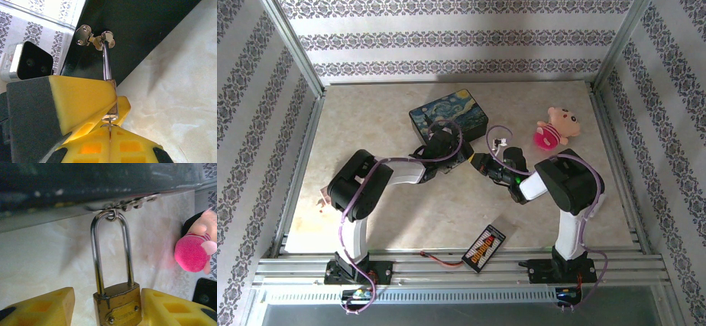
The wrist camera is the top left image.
**how far up or down should you move the gripper, in its own frame, to line up on the box at 142,30?**
6.2cm up

**What's the straight-line gap from fingertip to the key at 112,109?**
1.7cm

**How much does the wrist need to advance for the fingertips to be even with the box at 142,30?**
6.4cm

